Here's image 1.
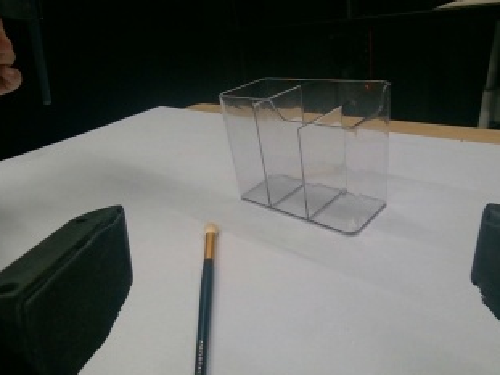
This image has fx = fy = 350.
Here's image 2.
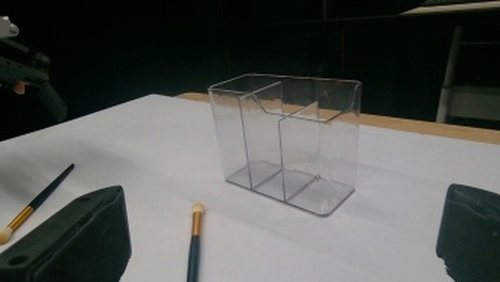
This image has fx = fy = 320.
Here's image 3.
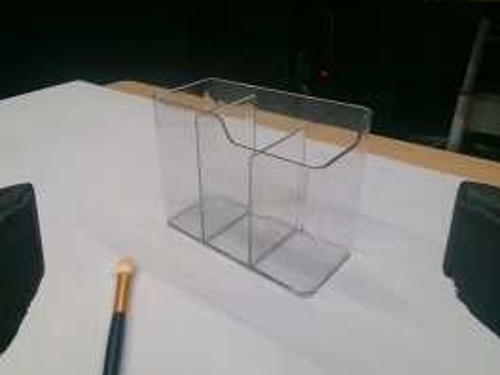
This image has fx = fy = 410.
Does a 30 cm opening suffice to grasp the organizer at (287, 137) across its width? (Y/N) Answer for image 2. Y.
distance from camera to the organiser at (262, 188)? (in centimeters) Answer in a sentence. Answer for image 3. The depth of the organiser at (262, 188) is 23.3 cm.
